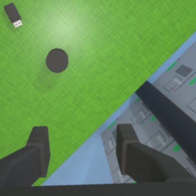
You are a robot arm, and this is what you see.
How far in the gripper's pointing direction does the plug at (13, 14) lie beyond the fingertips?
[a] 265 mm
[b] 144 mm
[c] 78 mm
a

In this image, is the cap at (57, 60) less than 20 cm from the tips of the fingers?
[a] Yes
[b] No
b

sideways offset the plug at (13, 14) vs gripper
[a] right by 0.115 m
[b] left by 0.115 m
b

